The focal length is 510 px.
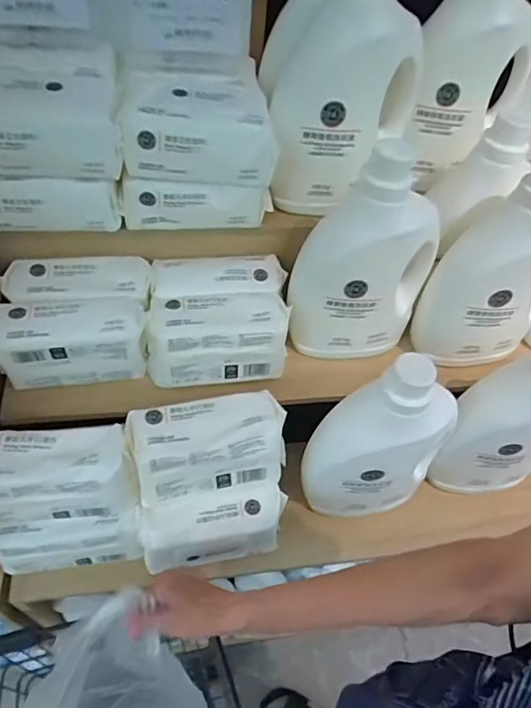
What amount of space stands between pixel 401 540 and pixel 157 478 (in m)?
0.385

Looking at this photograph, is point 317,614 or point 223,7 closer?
point 317,614

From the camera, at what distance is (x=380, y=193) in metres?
0.588

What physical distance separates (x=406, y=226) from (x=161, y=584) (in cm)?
49.2

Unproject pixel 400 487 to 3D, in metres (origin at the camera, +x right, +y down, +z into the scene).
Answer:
(0.190, 0.188, 0.701)

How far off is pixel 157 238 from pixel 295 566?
1.701 feet

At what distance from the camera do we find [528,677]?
0.338 meters

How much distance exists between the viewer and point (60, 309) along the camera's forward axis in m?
0.663

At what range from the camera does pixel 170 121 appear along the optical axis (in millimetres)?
608

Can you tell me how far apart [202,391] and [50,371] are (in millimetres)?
206

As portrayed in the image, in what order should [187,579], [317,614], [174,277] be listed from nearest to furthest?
[317,614] → [187,579] → [174,277]

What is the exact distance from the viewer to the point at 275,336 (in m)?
0.687

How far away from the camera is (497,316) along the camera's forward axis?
0.715 meters

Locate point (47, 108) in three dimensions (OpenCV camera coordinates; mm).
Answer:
(-247, -277, 592)

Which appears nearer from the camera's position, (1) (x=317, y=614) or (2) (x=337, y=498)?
(1) (x=317, y=614)

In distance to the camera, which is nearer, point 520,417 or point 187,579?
point 187,579

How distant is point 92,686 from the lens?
639mm

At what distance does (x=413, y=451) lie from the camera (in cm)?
61.7

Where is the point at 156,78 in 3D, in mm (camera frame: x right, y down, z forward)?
(-147, -368, 703)

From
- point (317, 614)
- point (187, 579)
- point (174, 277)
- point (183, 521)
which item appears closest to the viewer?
point (317, 614)

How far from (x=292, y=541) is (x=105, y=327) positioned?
0.408 metres

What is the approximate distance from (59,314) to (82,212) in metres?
0.138

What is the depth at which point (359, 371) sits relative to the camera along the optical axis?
785 millimetres
